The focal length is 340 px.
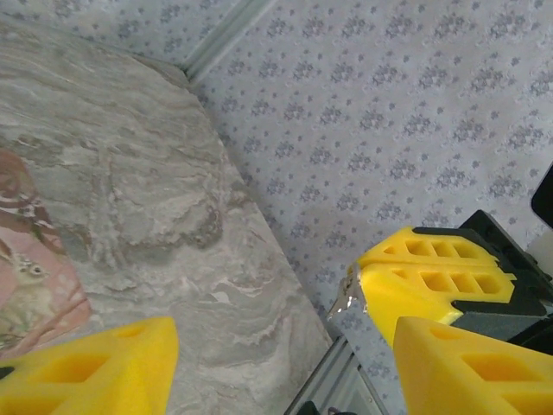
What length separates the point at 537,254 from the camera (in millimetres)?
171

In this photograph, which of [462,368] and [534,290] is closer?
[462,368]

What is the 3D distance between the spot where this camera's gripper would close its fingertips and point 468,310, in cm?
7.7

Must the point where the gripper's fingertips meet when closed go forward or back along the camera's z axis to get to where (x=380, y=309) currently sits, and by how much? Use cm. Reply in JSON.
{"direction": "forward", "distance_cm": 4.6}

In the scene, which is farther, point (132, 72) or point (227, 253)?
point (132, 72)

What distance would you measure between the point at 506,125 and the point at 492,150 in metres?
0.04

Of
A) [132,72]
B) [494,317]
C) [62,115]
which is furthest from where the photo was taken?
[132,72]

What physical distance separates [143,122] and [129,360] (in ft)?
1.98

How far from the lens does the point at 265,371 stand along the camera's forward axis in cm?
53.2

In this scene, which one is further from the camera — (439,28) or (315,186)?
(315,186)

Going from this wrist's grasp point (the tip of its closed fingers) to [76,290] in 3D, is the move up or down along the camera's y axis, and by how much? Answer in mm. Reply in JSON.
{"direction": "down", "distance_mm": 37}

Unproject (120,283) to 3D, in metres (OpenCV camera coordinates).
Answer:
(-0.200, 0.094, 0.421)

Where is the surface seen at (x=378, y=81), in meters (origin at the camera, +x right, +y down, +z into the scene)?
(0.192, -0.246, 0.659)

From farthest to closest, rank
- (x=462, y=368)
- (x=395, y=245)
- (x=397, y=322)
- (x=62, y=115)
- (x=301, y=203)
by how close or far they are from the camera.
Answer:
1. (x=301, y=203)
2. (x=62, y=115)
3. (x=395, y=245)
4. (x=397, y=322)
5. (x=462, y=368)

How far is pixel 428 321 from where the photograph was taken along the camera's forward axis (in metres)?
0.09

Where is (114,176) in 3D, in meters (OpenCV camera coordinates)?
(-0.244, -0.046, 0.496)

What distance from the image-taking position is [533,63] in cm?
54.3

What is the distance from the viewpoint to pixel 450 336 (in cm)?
7.7

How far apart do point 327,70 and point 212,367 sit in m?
0.59

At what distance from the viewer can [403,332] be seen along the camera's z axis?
88mm

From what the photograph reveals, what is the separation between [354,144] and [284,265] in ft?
0.95

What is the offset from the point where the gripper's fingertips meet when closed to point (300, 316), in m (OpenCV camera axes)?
(0.037, 0.179, 0.580)

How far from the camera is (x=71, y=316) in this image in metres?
0.28

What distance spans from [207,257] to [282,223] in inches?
10.77

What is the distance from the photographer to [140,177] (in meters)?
0.54

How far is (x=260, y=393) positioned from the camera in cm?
50.0

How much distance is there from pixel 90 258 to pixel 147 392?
0.39 metres
